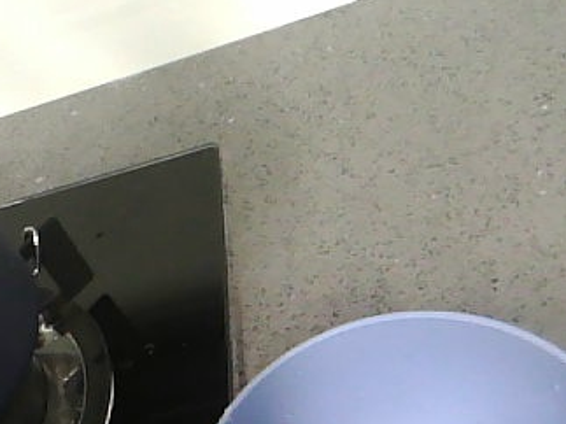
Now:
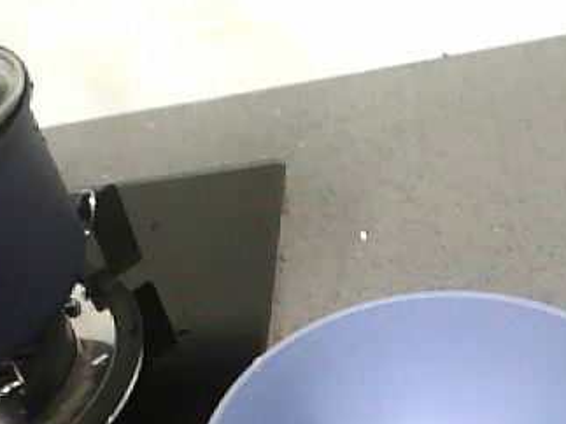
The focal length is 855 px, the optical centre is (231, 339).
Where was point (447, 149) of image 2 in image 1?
[375, 110]
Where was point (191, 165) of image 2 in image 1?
[124, 157]
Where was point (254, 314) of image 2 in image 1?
[214, 320]
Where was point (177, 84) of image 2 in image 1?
[94, 66]
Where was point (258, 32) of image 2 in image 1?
[167, 3]
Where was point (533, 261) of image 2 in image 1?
[472, 228]
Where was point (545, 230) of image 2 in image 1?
[480, 192]
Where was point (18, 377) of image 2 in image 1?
out of view
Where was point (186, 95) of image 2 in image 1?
[105, 75]
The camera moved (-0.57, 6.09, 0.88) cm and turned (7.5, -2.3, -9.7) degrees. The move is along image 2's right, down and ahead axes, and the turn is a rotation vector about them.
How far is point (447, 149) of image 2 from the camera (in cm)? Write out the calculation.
Same point in image 1: (375, 110)
Lens distortion: small
With the camera's turn undone = (375, 110) rotated by (-7.5, 2.3, 9.7) degrees = (433, 254)
Disparity in y = 254 - 149 = 105 px
Pixels from centre = 254 - 339 = -85 px
Depth = (focal length · move down - pixels from centre · move ahead) / disparity = (855 · 6.09 - (-85) · 0.88) / 105 = (5206.95 - (-74.8)) / 105 = 5281.75 / 105 = 50.3 cm
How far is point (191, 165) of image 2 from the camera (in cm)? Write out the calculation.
Same point in image 1: (124, 157)
Lens distortion: small
With the camera's turn undone = (124, 157) rotated by (-7.5, 2.3, 9.7) degrees = (182, 259)
Disparity in y = 259 - 165 = 94 px
Pixels from centre = 259 - 339 = -80 px
Depth = (focal length · move down - pixels from centre · move ahead) / disparity = (855 · 6.09 - (-80) · 0.88) / 94 = (5206.95 - (-70.4)) / 94 = 5277.35 / 94 = 56.1 cm
